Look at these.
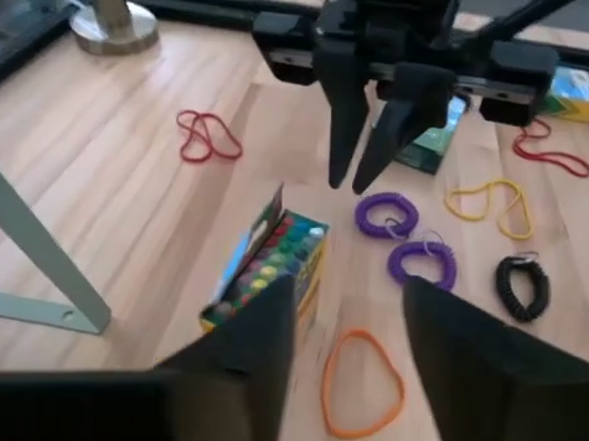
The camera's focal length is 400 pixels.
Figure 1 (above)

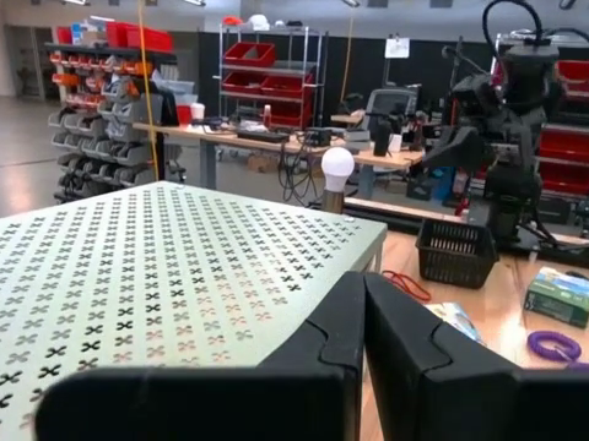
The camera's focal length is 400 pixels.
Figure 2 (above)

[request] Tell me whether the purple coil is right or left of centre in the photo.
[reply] right
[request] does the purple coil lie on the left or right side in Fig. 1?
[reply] right
